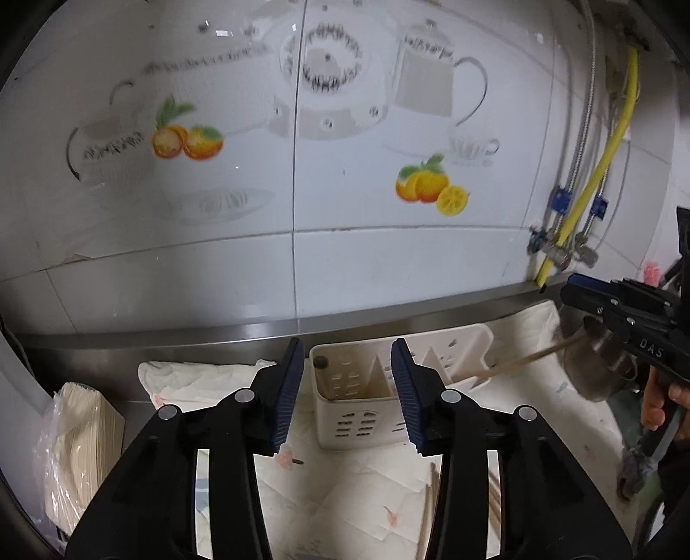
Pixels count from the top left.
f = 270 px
From the camera, how far is the cream utensil caddy located at (366,401) (millimetres)? 195 millimetres
Which is at a greater distance from the camera, the surface at (426,496) or the surface at (395,354)? the surface at (426,496)
does the surface at (408,366) sit closer to the lens than the surface at (214,364) does yes
So how far away from us is the surface at (355,228) in this picture (millimetres)? 264 millimetres
what is distance of the surface at (232,281) to the camera
Measure in millimetres. 257 millimetres
For the log: distance between the surface at (426,496) and the surface at (355,228) (millimetres)? 321 millimetres
